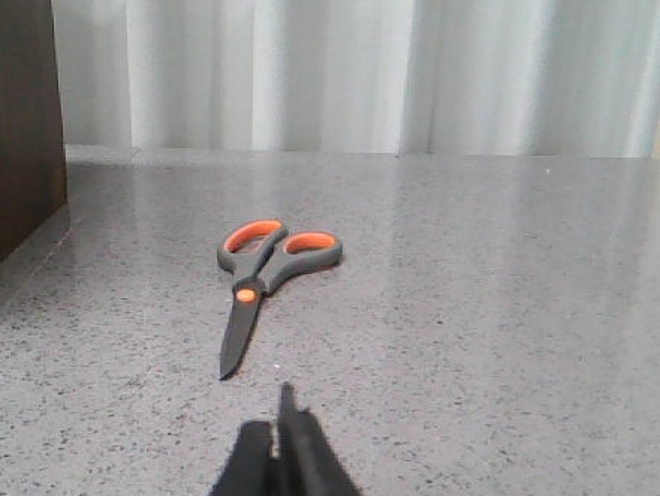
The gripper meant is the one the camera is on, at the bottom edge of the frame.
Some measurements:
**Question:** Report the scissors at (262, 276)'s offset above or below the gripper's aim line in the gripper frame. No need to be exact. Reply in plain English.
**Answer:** Shift 8 centimetres down.

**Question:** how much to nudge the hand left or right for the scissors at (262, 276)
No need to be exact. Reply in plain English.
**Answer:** Something like 1 centimetre to the left.

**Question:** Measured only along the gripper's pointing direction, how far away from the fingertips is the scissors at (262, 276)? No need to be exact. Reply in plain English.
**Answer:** 30 centimetres along the approach axis.

